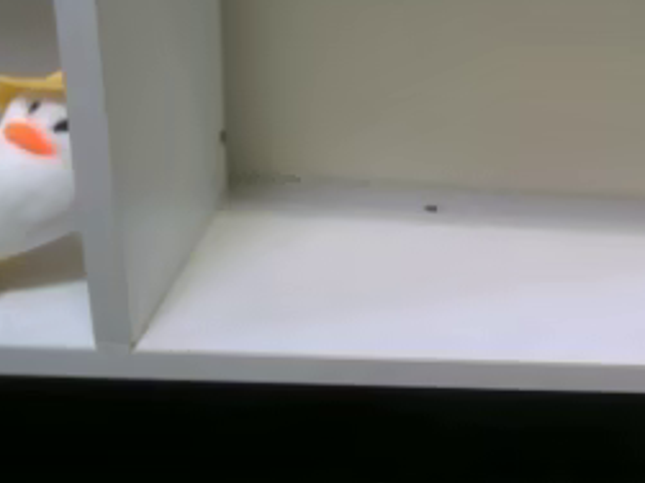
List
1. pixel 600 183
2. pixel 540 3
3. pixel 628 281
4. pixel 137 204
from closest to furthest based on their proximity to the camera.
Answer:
pixel 137 204, pixel 628 281, pixel 540 3, pixel 600 183

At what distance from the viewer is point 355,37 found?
468 mm

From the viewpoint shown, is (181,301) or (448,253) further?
(448,253)

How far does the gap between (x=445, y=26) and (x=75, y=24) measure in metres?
0.220

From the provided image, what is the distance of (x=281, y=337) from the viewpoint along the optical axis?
0.326 m

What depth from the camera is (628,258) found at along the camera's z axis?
1.300 ft

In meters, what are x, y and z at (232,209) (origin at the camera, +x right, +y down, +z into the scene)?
(-0.043, -0.016, 0.455)

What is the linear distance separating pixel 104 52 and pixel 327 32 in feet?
0.617

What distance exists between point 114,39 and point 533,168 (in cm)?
25.6

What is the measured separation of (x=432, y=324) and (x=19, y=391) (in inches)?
9.68

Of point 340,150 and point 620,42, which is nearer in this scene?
point 620,42

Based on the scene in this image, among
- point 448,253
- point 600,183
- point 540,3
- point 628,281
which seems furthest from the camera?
point 600,183

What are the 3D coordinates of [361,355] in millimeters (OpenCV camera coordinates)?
(15, 42, 311)

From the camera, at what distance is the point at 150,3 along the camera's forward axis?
0.353m

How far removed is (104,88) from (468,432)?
0.241m

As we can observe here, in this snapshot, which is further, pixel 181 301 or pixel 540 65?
pixel 540 65

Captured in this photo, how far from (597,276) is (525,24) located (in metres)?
0.155

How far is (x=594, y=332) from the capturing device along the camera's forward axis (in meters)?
0.325

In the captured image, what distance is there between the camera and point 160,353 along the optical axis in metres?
0.319

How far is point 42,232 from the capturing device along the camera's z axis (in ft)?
1.133

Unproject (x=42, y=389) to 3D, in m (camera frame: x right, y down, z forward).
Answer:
(-0.141, 0.078, 0.473)

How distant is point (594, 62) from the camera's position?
0.456 metres

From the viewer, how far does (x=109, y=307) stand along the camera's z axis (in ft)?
1.050
